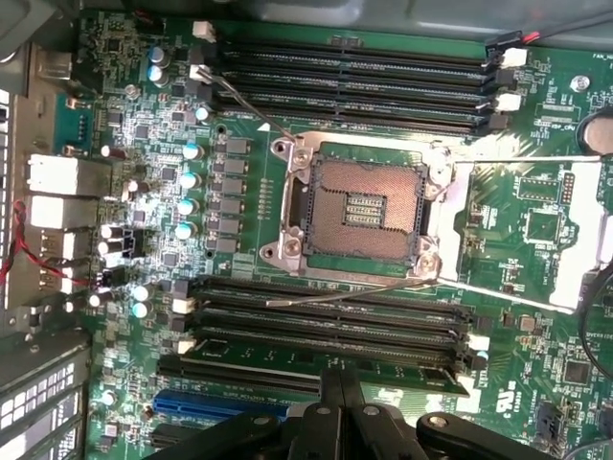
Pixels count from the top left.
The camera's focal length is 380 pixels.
<question>Is the CPU socket more than 30 mm wide from edge to edge? Format: JSON</question>
<answer>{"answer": true}</answer>
<question>To get the green motherboard seen at (536,231) to the horizontal middle of the wrist-camera image, which way does it need to be moved sideways? Format: JSON</question>
<answer>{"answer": "left"}</answer>
<question>Where the green motherboard seen at (536,231) is the reference, is the CPU socket right or left of it in the photo? Format: JSON</question>
<answer>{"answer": "left"}</answer>
